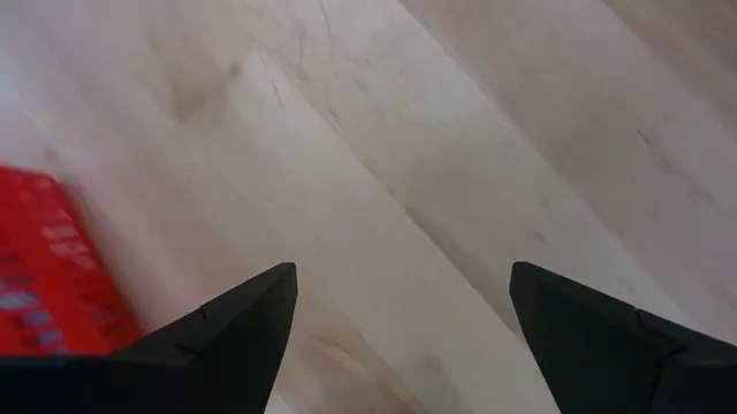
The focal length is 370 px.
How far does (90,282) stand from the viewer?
0.136 meters

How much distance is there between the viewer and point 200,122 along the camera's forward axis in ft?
0.449

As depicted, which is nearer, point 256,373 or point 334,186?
point 256,373

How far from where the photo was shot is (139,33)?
0.137 metres

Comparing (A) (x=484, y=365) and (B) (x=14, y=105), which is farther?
(B) (x=14, y=105)

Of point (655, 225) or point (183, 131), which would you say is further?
point (183, 131)

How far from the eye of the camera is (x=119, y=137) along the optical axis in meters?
0.144

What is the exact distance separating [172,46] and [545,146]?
135mm

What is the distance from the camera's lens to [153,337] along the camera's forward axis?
0.063 meters

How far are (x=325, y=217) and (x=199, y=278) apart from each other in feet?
0.188

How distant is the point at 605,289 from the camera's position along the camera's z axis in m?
0.119

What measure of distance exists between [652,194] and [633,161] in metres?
0.012

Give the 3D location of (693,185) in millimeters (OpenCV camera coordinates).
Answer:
(97, -7, 111)

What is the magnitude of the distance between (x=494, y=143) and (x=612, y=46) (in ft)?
0.143

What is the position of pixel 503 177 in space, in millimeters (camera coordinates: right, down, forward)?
(43, -11, 120)

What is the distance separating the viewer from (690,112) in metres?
0.109

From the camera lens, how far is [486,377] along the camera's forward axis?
129mm
